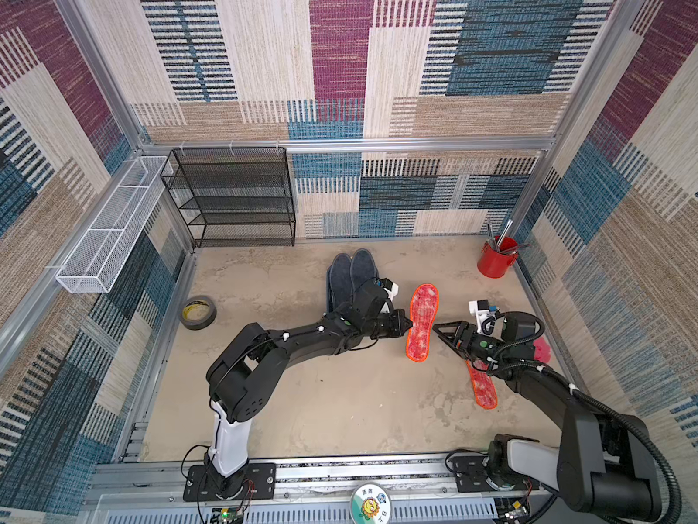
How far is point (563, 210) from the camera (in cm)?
96.4
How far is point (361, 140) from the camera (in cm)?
97.3
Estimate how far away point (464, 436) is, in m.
0.811
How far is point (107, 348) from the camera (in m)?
0.818
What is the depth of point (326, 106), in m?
0.886
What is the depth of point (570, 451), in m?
0.448
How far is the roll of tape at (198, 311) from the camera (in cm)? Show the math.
Edge pixels: (178, 311), (217, 311)
True size ≈ 12.1 cm
Size in the image = 217 − 178 = 39 px
Focal length ≈ 330 px
Distance = focal length × true size / size in the image = 330 × 12.1 / 39 = 102.4 cm
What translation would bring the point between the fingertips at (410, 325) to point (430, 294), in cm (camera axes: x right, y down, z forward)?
7.1, -7.8, 6.1
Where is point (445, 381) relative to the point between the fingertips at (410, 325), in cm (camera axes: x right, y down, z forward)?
9.9, 15.5, 1.9
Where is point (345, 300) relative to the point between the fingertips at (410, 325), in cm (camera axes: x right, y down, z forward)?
-17.0, -5.2, 14.5
